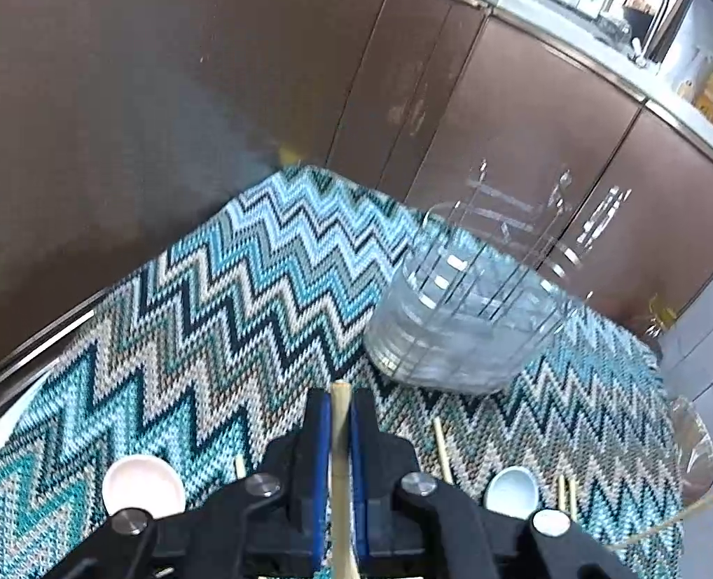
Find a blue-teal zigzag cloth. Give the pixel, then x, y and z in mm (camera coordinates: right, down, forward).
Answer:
(179, 321), at (-139, 25, 319)

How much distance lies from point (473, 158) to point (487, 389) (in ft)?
2.959

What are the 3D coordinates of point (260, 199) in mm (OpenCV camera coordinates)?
(-105, -99, 462)

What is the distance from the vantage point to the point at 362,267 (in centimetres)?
44.2

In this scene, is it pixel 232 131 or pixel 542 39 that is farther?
pixel 542 39

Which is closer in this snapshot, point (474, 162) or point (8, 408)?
point (8, 408)

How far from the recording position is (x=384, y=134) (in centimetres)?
78.7

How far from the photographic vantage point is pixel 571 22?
1160 millimetres

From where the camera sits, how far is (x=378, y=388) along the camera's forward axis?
13.36 inches

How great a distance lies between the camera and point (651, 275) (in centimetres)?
99.5

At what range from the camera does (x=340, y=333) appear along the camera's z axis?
0.368m

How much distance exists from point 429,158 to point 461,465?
1.015 metres

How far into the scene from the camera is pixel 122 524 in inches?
2.50

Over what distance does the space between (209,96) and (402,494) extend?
0.350 meters

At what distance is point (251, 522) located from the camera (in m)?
0.071

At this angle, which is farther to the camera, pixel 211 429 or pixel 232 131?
pixel 232 131

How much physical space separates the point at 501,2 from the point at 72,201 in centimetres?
104.5

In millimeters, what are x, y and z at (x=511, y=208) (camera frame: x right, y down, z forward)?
(433, -223, 1132)
